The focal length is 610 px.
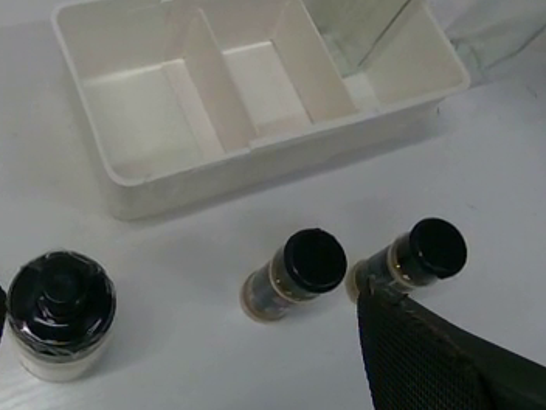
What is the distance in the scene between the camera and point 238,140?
0.470 metres

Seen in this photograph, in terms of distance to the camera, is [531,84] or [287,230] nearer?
[287,230]

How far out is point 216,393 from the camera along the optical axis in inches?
16.87

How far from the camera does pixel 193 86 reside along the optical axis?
0.513 m

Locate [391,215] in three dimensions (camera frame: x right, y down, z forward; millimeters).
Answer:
(99, 9, 533)

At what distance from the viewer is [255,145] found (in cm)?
40.6

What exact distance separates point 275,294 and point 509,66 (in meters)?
0.393

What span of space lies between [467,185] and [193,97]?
259 millimetres

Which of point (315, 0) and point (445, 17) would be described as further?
point (445, 17)

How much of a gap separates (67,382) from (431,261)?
25.4cm

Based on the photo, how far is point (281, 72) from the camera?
548 millimetres

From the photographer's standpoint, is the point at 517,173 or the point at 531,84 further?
the point at 531,84

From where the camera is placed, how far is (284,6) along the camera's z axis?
516mm

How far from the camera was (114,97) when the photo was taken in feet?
1.594

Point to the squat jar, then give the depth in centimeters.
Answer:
(61, 312), 30.2 centimeters

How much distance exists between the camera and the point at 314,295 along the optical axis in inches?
14.83

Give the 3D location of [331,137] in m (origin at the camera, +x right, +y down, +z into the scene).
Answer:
(0.042, -0.050, 0.460)
